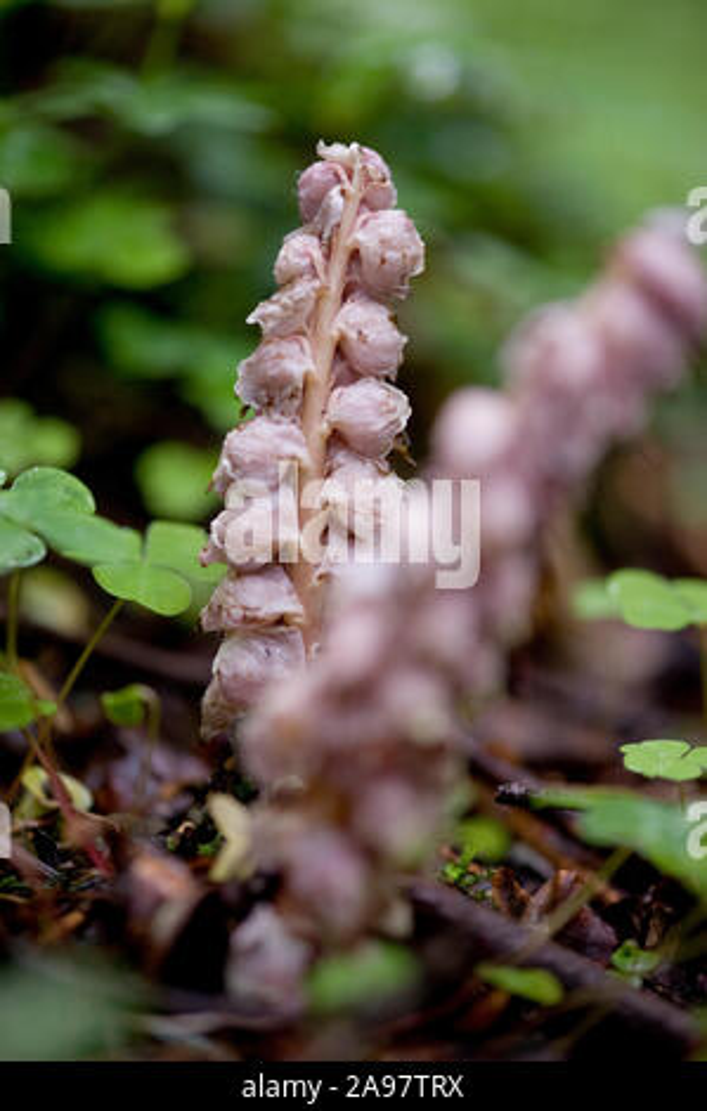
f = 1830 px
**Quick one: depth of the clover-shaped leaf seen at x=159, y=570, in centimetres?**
35.1 cm

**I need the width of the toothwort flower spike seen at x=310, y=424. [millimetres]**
26 mm

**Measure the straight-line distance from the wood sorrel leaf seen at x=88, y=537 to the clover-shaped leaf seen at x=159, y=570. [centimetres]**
3.6 cm

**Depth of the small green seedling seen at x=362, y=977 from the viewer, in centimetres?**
25.9 cm

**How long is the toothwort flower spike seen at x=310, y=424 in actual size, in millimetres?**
98 mm

